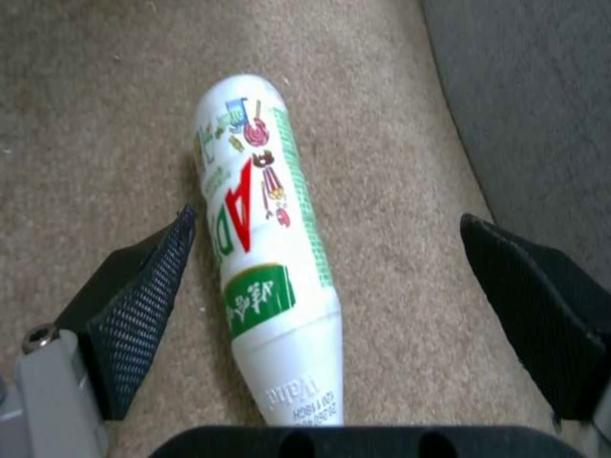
- Please estimate how far the bottle at (266,242) lies from the surface at (177,320).
- About 6.1 centimetres.
- Determine whether the bottle at (266,242) is positioned at a distance of less than 6 centimetres from the camera. Reply YES or NO.
- NO.
- distance camera the surface at (237,252)
- About 14.4 centimetres.
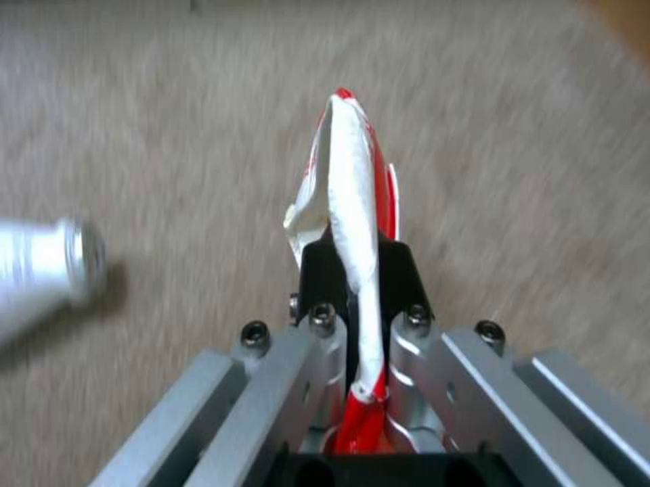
- Please estimate how far the surface at (489,310) lies from the surface at (548,320).
- About 3.0 centimetres.
- Determine whether the surface at (548,320) is positioned at a distance of less than 11 centimetres from the camera. Reply YES or NO.
- NO.
- distance camera the surface at (441,285)
- About 17.0 centimetres.
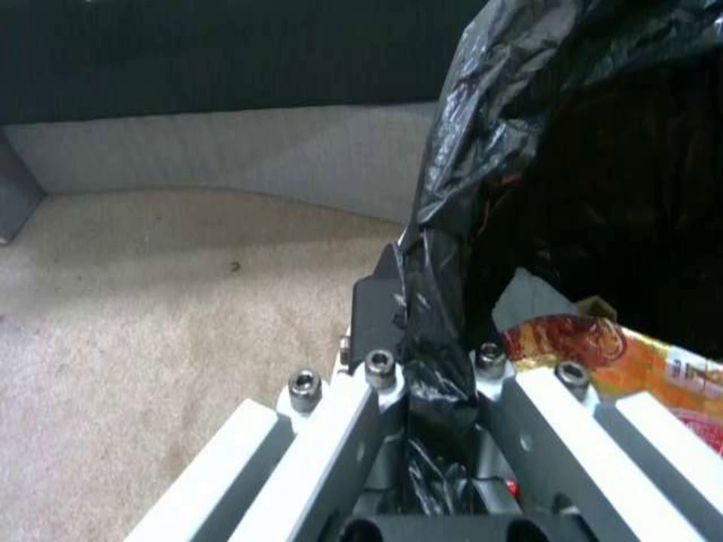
- Please estimate how far the surface at (323,38) lies from the surface at (187,95).
- About 19.1 centimetres.
- Determine whether the surface at (323,38) is positioned at a distance of less than 80 centimetres from the camera. Reply YES or NO.
- YES.
- distance camera the surface at (187,95)
- About 47.6 centimetres.
